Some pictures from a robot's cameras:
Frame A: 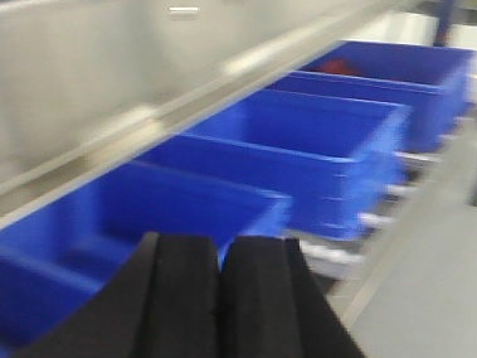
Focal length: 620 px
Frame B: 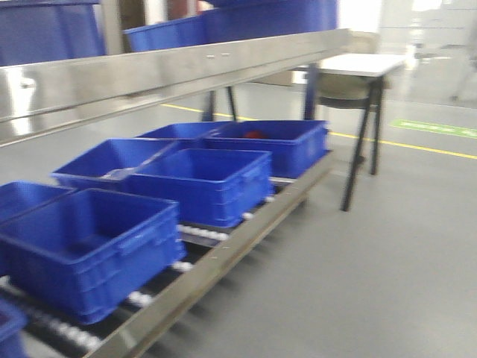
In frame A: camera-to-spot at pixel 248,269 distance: 10.8cm
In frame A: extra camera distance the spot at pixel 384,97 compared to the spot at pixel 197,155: 22.4cm
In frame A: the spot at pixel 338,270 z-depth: 104.5cm
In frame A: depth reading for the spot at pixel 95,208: 116.9cm
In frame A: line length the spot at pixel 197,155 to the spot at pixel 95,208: 22.0cm
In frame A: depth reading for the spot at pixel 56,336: 8.4cm
